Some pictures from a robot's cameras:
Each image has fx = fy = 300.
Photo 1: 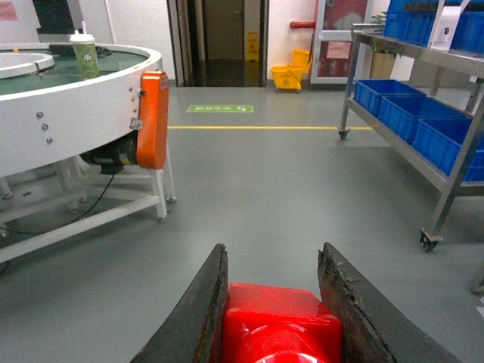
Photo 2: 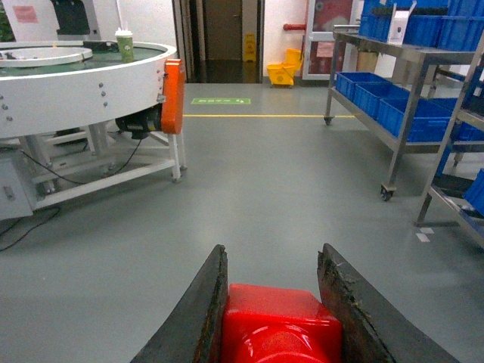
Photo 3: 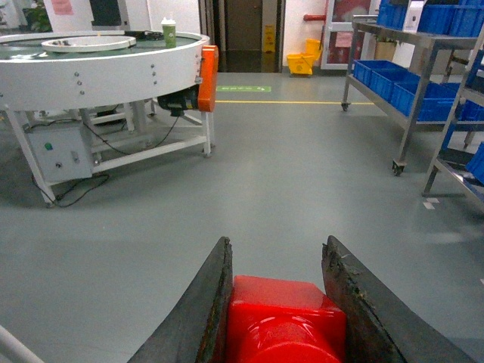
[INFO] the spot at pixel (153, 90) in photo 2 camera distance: 5.5 feet.
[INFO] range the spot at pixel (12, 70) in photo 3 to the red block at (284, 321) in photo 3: 6.1 feet.
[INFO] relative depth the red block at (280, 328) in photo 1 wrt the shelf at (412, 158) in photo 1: -5.2 feet.
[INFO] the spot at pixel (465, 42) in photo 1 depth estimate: 5.2 feet.
